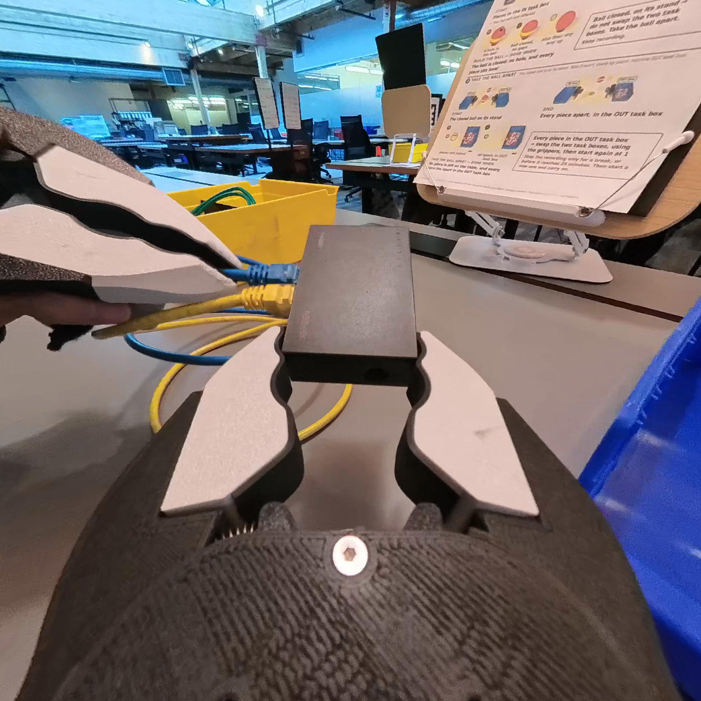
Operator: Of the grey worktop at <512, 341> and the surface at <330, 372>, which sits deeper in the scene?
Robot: the grey worktop at <512, 341>
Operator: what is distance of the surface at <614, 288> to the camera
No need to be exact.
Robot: 40 cm
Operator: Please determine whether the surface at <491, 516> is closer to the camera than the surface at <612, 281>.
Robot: yep
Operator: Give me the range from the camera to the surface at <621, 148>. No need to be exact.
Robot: 31 cm
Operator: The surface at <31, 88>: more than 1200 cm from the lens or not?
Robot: nope
